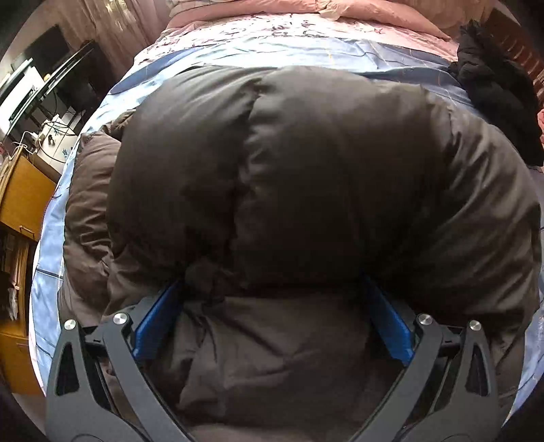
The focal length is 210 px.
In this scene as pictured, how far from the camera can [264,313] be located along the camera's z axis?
0.09 metres

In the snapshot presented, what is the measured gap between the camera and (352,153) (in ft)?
0.22

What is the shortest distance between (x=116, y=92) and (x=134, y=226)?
1.738 ft

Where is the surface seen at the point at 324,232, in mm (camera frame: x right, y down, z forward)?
(20, 6, 77)

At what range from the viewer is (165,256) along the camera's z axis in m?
0.09

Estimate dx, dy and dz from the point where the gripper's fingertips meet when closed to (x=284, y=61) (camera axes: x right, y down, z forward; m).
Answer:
(0.022, -0.314, 0.172)

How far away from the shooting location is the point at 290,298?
0.291ft

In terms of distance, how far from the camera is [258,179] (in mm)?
75

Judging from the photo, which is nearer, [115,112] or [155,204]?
[155,204]

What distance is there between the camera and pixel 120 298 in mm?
92

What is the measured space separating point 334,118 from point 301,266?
5.9 cm

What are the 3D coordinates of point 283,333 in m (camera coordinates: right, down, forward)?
(0.005, 0.050, 0.078)

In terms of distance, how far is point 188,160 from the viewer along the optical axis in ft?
0.25

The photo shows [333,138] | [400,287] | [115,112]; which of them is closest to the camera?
[333,138]

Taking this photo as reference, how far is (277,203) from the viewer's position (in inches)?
2.97

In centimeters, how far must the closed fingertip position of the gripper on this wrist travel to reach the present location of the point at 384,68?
43.2

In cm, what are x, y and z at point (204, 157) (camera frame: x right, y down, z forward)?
(-2.6, -2.3, 7.6)

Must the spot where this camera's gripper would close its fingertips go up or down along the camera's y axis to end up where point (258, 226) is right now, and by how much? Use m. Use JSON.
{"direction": "up", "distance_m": 0.031}

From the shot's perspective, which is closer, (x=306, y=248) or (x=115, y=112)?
(x=306, y=248)

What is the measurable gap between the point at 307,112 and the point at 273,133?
0.01 metres

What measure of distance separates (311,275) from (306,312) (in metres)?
0.02

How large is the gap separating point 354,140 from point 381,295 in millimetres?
69

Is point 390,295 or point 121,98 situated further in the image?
point 121,98

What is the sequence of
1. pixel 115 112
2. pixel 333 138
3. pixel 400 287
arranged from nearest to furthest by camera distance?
pixel 333 138, pixel 400 287, pixel 115 112

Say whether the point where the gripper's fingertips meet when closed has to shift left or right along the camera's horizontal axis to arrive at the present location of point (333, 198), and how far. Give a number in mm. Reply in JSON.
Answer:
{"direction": "right", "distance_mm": 22}

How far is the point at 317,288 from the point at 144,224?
0.296ft

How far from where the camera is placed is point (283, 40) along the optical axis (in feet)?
1.16
